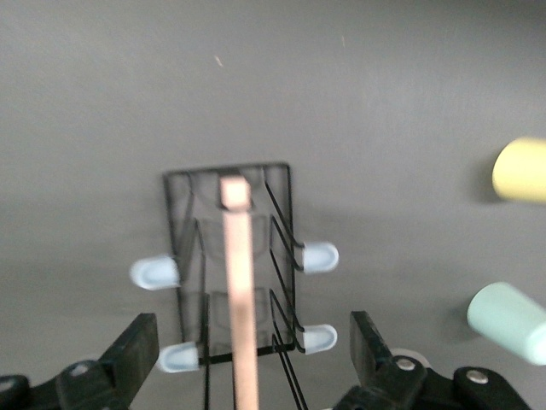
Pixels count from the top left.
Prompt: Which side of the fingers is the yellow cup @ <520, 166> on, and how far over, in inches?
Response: 11.4 to the right

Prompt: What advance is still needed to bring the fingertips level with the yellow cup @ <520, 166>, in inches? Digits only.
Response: 8.6

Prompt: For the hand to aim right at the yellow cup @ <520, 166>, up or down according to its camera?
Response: up

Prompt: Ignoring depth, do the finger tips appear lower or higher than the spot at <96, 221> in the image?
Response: lower

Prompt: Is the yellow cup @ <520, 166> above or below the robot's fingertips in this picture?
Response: above

